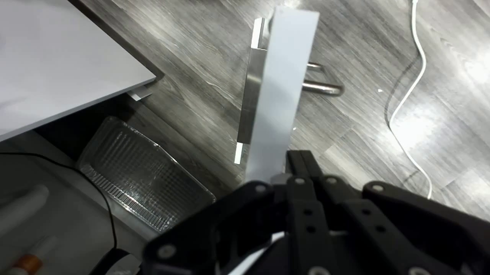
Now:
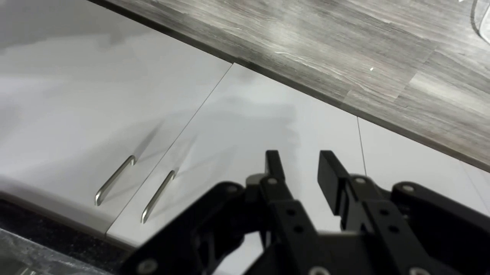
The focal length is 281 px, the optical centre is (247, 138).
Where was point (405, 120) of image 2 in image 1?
hidden
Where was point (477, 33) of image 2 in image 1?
[388, 125]
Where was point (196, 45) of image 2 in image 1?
[123, 46]
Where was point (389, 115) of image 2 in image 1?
hidden
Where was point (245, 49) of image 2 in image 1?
[176, 68]
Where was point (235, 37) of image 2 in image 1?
[170, 52]
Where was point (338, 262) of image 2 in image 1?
on the gripper
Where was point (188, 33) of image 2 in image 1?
[119, 30]
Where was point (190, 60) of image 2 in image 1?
[107, 55]
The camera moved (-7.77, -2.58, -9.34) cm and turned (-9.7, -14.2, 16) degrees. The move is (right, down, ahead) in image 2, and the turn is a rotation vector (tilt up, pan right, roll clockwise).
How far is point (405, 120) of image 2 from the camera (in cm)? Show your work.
Match in image 1: hidden, so can't triangulate
Depth ≈ 105.9 cm
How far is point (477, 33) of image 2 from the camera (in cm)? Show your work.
Match in image 1: (388, 125)
Lens distortion: small
Without the rotation = (388, 125) rotated by (9.7, 14.2, -16) degrees = (478, 11)
Parallax in y = 11 − 33 = -22 px
Pixels from centre = 11 − 138 = -127 px
Depth = (focal length × move down − pixels from centre × move ahead) / parallax = (281 × (-2.58) − (-127) × (-9.34)) / (-22) = (-724.98 − 1186.18) / (-22) = -1911.16 / (-22) = 86.9 cm
